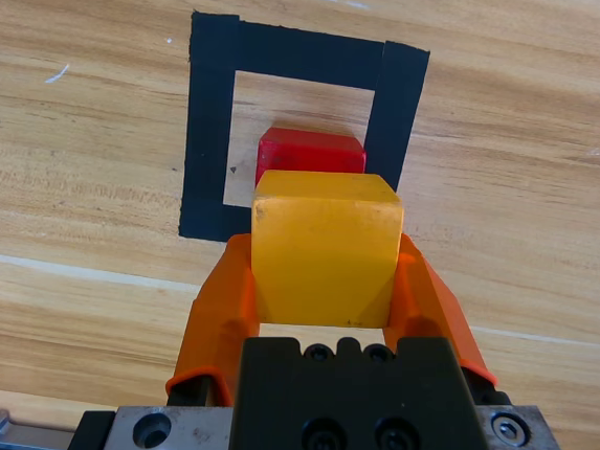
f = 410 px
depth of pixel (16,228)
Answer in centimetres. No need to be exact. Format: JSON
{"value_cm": 21}

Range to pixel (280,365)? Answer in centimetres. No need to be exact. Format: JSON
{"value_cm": 8}

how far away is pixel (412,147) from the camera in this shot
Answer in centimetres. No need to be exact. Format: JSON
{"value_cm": 19}

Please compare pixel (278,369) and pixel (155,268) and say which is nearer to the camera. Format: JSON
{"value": "pixel (278,369)"}

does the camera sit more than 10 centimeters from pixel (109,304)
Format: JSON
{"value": true}

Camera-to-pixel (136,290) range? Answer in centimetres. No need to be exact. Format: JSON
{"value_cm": 22}

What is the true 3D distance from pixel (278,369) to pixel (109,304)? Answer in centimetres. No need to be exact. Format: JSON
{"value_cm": 18}

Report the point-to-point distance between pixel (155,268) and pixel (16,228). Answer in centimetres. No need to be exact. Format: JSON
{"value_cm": 7}

